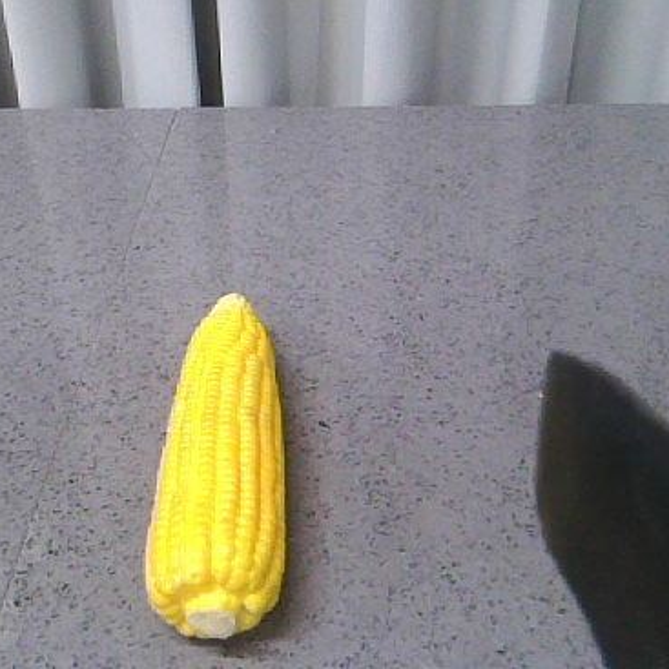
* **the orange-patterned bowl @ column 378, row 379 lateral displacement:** not found
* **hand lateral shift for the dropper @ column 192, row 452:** not in this picture
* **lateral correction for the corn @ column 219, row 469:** left
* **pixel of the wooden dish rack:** no wooden dish rack in this image
